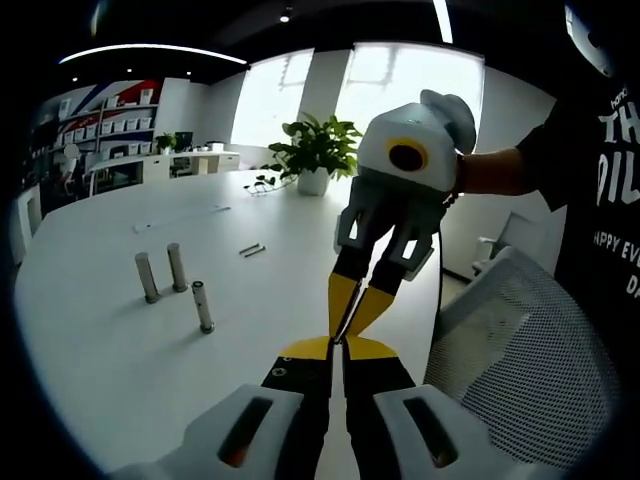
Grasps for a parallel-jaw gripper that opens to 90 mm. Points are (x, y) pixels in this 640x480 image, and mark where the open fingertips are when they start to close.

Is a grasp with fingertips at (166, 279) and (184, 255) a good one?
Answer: Yes

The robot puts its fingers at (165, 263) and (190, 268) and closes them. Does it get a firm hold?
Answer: Yes

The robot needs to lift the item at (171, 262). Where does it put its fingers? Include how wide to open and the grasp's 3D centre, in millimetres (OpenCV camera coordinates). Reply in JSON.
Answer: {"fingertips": [[163, 269], [190, 264]], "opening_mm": 41, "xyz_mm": [-207, 31, 224]}

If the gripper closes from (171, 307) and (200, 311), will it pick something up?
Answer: No

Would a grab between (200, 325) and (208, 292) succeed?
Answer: Yes

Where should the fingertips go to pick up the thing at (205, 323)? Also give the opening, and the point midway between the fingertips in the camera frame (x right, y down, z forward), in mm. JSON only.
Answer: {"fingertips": [[186, 310], [217, 304]], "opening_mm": 36, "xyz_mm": [-137, 66, 184]}

